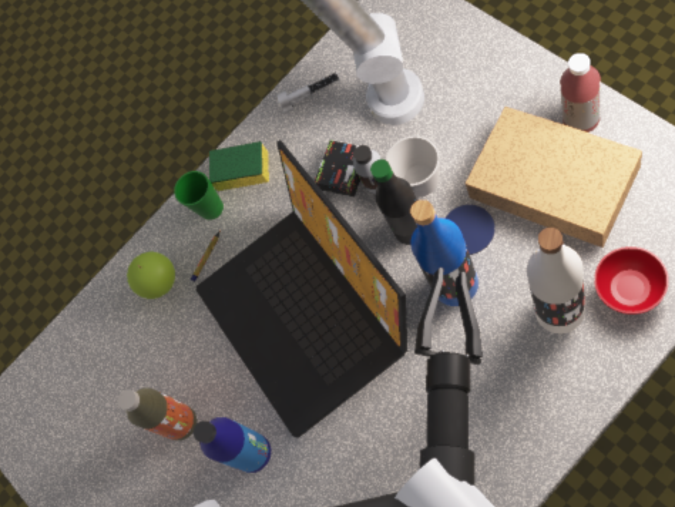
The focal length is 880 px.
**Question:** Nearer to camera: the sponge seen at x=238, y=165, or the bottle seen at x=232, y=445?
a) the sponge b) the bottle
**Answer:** b) the bottle

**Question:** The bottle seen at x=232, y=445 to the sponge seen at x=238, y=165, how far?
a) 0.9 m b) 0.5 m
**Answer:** b) 0.5 m

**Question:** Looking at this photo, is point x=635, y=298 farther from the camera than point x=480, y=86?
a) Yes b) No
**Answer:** b) No

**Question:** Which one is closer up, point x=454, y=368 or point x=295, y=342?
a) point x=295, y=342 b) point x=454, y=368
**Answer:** b) point x=454, y=368

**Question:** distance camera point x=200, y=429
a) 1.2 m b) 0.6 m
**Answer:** a) 1.2 m

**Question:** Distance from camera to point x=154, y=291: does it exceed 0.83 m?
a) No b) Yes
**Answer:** b) Yes

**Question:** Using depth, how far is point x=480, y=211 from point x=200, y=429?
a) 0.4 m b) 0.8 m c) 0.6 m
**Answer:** c) 0.6 m

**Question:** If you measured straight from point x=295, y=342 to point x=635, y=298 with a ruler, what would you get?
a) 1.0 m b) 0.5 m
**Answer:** b) 0.5 m

